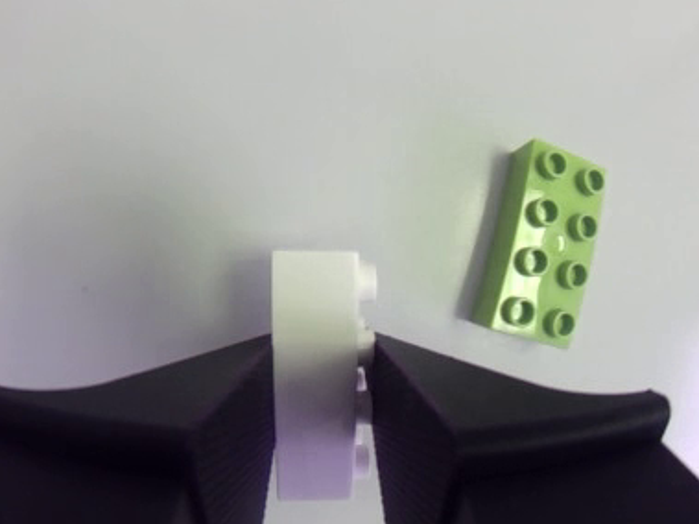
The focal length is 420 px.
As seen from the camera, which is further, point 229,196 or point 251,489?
point 229,196

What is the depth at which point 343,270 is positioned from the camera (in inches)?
3.56

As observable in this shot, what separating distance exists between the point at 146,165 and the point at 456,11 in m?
0.132

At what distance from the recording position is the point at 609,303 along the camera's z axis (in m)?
0.142

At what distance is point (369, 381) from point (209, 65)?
0.121 meters

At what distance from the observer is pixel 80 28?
0.440ft

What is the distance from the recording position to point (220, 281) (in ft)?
0.447

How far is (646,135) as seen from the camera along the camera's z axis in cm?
14.3

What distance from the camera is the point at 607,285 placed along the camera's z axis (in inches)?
5.58

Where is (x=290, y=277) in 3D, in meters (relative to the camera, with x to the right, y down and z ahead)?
(-0.013, 0.003, 0.089)

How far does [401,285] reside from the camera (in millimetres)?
139

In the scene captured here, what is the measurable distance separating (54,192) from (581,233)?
191 millimetres

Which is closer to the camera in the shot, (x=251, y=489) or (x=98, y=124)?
(x=251, y=489)

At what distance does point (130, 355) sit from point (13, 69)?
0.144 m

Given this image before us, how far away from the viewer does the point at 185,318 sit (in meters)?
0.136

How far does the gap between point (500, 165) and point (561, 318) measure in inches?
2.26

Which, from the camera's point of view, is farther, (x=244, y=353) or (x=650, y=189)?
(x=650, y=189)

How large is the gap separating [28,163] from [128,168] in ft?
0.173

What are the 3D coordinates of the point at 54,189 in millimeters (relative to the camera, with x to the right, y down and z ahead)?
(-116, -27, 134)

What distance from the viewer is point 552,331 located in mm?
118

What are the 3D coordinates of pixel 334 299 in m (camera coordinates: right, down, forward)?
(-0.003, 0.008, 0.091)
